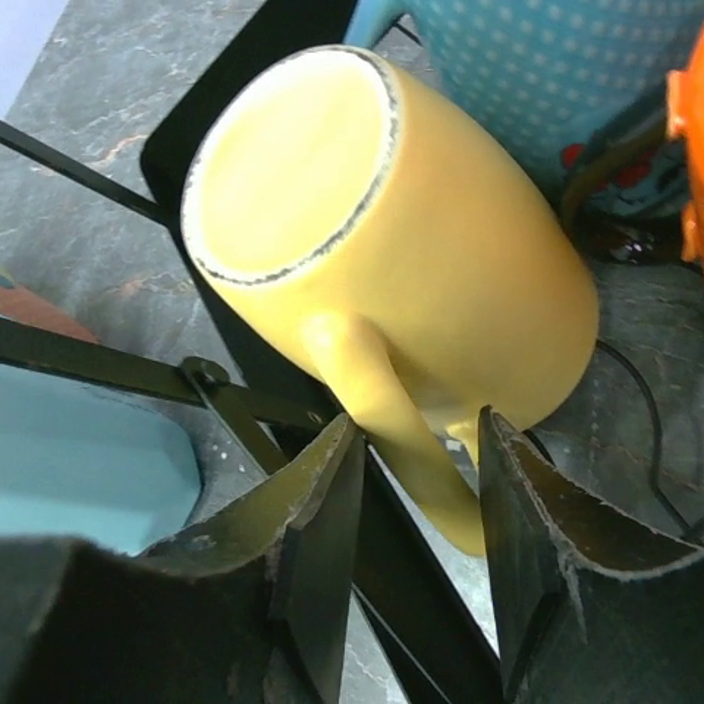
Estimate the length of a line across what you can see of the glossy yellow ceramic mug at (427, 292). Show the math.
Physical size: about 11.4 cm
Edges: (239, 92), (544, 417)
Size in pixels = sqrt((544 - 239)^2 + (417 - 92)^2) = 446 px
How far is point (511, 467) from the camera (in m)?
0.105
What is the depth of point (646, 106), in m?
0.136
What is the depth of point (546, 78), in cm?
14.6
